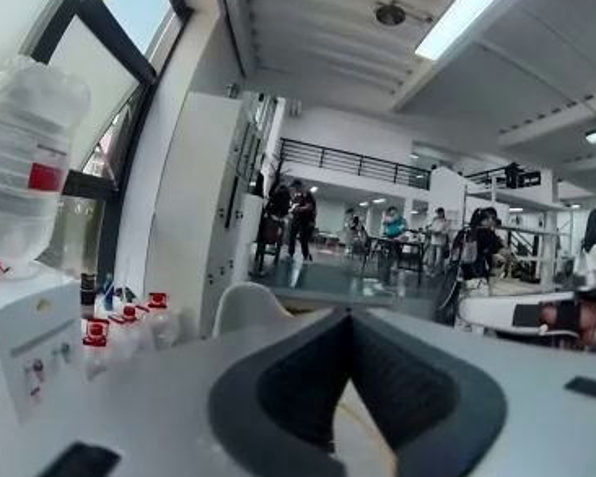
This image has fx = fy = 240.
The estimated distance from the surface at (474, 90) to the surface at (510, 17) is one hundred eleven centimetres.
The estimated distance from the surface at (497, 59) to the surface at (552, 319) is two hundred sixty centimetres.
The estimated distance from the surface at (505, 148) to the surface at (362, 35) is two hundred eighty-four centimetres.
